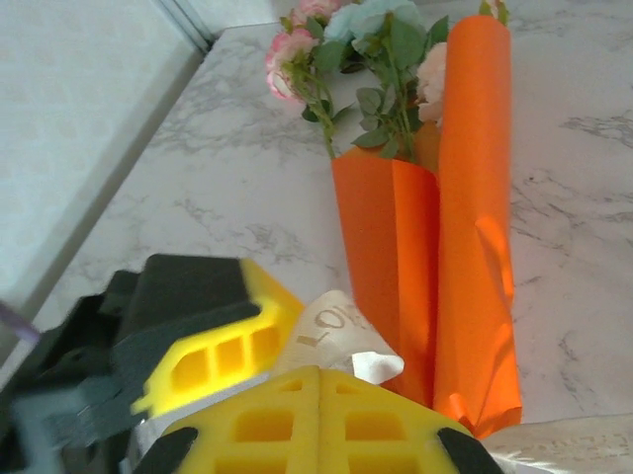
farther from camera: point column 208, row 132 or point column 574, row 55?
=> Point column 208, row 132.
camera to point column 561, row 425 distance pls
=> ~181 mm.
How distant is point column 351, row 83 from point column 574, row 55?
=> ~218 mm.
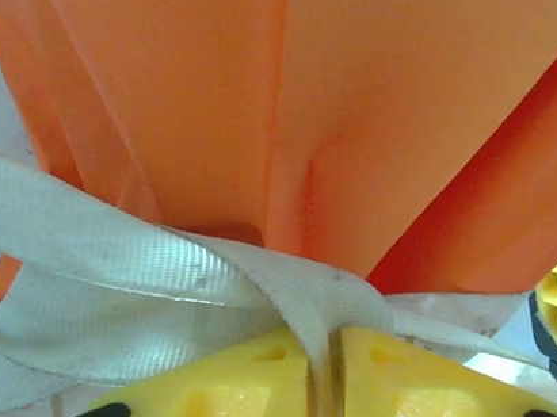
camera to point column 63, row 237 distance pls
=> ~82 mm.
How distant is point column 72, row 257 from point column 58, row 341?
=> ~17 mm.
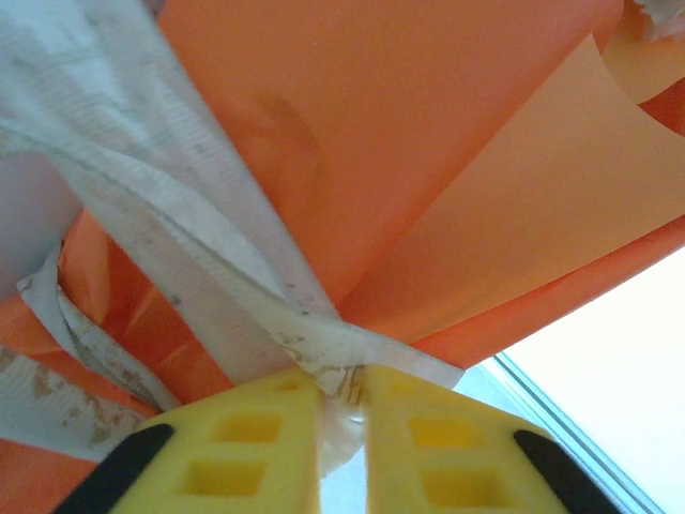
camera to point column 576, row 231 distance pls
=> ~113 mm.
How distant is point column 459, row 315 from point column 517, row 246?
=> ~24 mm.
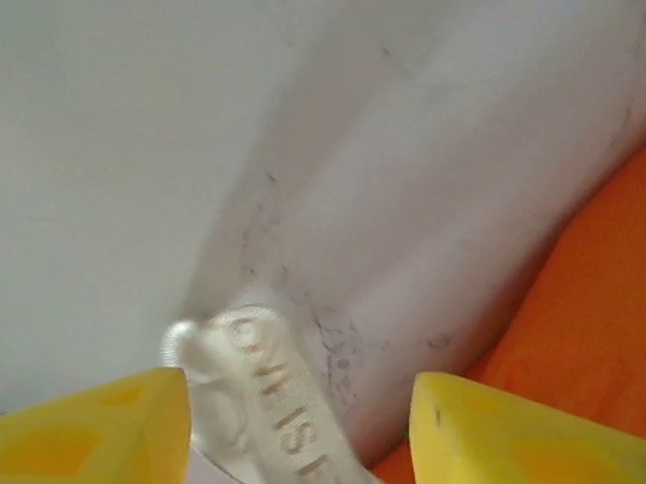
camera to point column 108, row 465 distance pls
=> ~64 mm.
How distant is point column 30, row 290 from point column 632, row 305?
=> ~171 mm.
